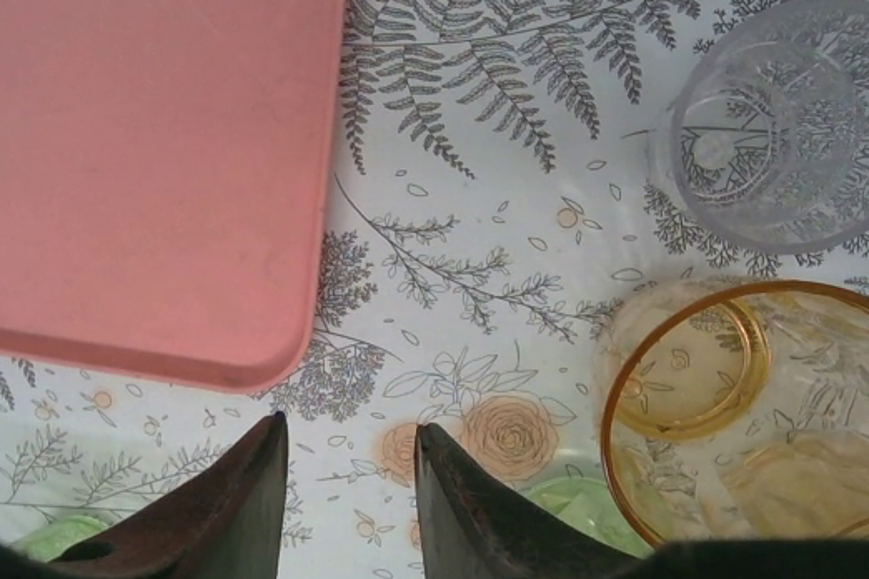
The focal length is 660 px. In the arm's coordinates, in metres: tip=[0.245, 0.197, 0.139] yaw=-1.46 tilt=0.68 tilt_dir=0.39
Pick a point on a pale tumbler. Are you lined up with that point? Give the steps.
Pale tumbler: at (788, 113)
Where the gripper would land if lowered straight down: (421, 333)
Offset right in the picture: about 0.127 m
Offset up in the picture: about 0.084 m
Picture right, in the arm's axes = (cos(yaw), sin(yaw)) = (cos(-1.46), sin(-1.46)) = (0.111, -0.994)
Picture up, in the arm's axes = (-sin(yaw), cos(yaw)) = (0.994, 0.111)
Move = offset right * picture right + offset up * picture up = 0.127 * (0.111, -0.994) + 0.084 * (0.994, 0.111) = (0.098, -0.117) m
New position = tip + move = (0.245, 0.197) + (0.098, -0.117) = (0.343, 0.080) m
Length of the move = sqrt(0.098^2 + (-0.117)^2) = 0.153 m
Lined up (within 0.02 m)? 0.153 >= 0.02, so no
